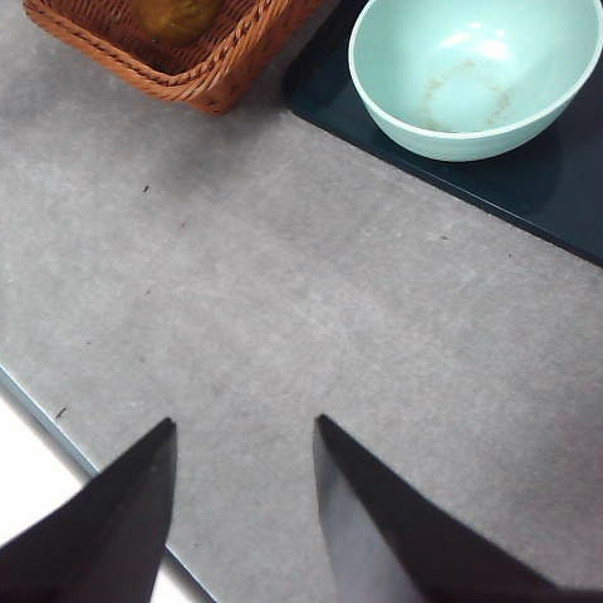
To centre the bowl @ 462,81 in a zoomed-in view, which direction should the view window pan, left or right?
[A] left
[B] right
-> [B] right
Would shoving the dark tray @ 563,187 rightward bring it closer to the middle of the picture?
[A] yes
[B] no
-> [B] no
